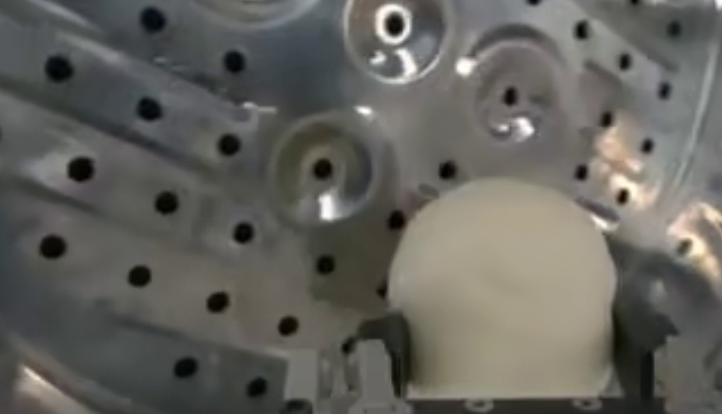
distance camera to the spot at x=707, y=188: 276 mm
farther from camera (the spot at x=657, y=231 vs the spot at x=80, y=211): the spot at x=657, y=231
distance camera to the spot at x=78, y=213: 220 mm
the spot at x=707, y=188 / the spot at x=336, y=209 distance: 146 mm
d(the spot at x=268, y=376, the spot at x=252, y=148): 77 mm
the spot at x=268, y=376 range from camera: 257 mm
